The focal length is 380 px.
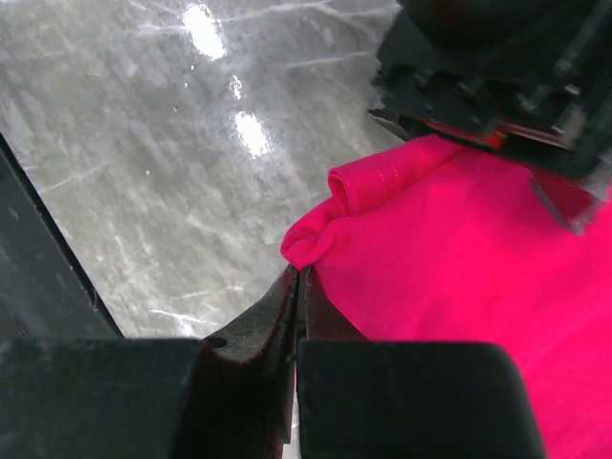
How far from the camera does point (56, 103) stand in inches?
9.25

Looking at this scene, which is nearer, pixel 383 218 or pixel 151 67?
pixel 383 218

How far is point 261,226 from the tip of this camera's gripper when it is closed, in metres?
0.095

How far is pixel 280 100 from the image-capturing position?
0.714 ft

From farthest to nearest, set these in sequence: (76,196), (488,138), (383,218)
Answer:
1. (76,196)
2. (383,218)
3. (488,138)

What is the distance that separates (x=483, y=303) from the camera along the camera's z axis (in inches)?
7.38

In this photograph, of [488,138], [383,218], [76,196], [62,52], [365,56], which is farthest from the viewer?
[76,196]

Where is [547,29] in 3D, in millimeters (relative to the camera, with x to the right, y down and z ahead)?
(64, -54, 101)

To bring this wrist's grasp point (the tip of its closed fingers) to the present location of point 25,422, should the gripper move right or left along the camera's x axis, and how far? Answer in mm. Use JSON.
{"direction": "left", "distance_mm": 18}

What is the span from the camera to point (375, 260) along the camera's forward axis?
16.6 centimetres

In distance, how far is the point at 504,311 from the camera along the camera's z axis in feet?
0.628

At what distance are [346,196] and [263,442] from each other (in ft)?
0.347

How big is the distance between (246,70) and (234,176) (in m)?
0.062

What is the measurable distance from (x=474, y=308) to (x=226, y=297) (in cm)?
15.5

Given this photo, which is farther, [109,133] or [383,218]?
[109,133]

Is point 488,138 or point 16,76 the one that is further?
point 16,76

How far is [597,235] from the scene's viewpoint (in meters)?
0.186

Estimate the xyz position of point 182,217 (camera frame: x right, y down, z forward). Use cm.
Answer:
(-8.5, -0.6, 24.4)

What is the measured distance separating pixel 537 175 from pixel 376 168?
0.059 metres

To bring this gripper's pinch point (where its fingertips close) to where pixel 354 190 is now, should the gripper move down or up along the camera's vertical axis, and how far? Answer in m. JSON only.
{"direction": "up", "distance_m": 0.033}

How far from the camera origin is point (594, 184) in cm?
10.4

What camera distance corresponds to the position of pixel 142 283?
0.852 feet

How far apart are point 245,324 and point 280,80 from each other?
16.6 cm

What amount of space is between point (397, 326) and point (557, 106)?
0.113 meters

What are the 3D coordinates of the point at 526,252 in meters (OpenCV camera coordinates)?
(0.106, 0.013, 0.185)

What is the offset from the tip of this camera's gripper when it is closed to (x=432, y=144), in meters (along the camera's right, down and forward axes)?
(0.057, -0.054, 0.014)

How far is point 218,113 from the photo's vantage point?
22.4 cm
